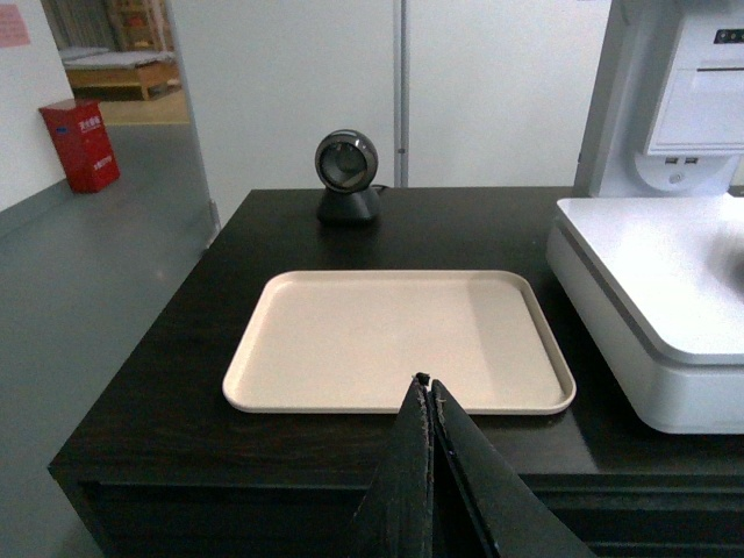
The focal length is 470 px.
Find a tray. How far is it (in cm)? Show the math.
Position in the image: (337, 342)
Endpoints: (241, 342), (555, 342)
Size in pixels = 555 − 241 = 314 px
Physical size ≈ 30.4 cm
Distance = focal length × physical size ÷ size in pixels = 470 × 30.4 ÷ 314 = 45.5 cm
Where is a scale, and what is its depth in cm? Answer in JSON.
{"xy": [639, 180], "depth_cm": 60.5}
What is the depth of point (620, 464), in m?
0.342
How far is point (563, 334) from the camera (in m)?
0.472
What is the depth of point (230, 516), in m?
0.372
